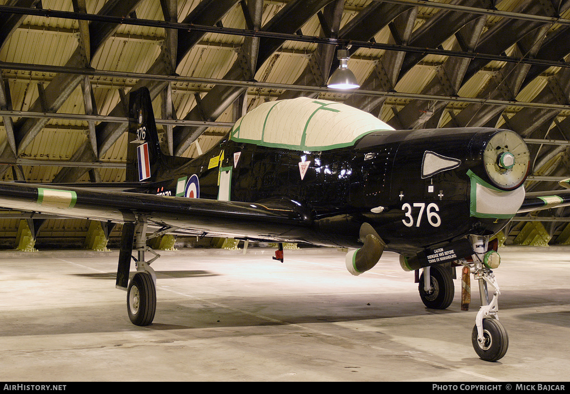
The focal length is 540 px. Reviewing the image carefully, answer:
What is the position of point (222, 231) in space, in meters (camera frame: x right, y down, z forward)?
(-0.75, 0.41, 6.48)

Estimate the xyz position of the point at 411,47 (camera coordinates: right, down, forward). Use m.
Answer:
(3.19, -3.78, 13.77)

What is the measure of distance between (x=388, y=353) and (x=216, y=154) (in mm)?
4138

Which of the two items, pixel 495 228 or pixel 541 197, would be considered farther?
pixel 541 197

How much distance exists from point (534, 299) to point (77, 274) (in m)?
8.49

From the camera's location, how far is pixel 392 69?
1500cm

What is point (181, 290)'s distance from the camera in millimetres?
8891

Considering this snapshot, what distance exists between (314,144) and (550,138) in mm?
17135

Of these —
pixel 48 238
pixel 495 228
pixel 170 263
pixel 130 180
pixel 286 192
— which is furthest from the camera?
pixel 48 238

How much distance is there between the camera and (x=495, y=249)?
6.02 metres

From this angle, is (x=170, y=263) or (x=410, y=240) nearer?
(x=410, y=240)

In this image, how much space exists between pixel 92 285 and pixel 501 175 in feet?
23.2

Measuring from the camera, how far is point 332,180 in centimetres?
607

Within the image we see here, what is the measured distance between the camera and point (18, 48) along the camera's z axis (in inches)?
512

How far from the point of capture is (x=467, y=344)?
5.15m

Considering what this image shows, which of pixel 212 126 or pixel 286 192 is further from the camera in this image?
pixel 212 126

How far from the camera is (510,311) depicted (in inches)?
280

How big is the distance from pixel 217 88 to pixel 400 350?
1090cm

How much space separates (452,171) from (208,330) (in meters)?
2.91

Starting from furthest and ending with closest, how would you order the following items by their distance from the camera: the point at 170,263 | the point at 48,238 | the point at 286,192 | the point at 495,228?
the point at 48,238 > the point at 170,263 > the point at 286,192 > the point at 495,228

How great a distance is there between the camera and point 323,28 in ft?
43.9

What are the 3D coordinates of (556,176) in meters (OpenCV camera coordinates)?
(10.75, -0.82, 21.50)

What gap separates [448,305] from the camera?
24.0 feet
